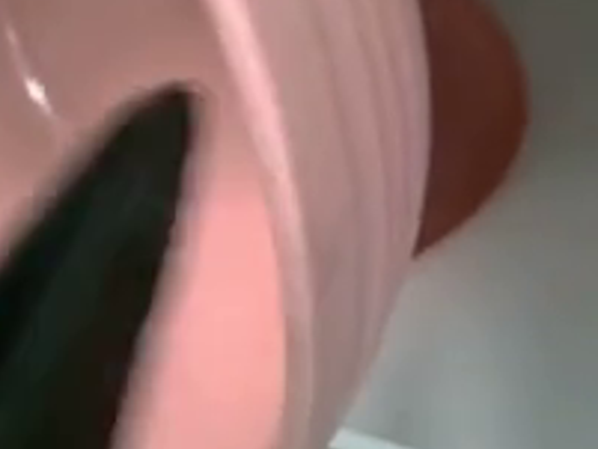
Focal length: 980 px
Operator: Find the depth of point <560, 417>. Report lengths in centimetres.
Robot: 27cm
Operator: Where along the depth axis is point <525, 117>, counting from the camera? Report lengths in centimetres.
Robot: 32cm
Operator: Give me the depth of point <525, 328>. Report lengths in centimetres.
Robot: 29cm
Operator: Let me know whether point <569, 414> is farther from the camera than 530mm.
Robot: No
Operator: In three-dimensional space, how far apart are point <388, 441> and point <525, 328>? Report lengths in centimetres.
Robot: 5cm
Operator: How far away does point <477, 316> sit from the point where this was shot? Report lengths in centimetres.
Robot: 29cm
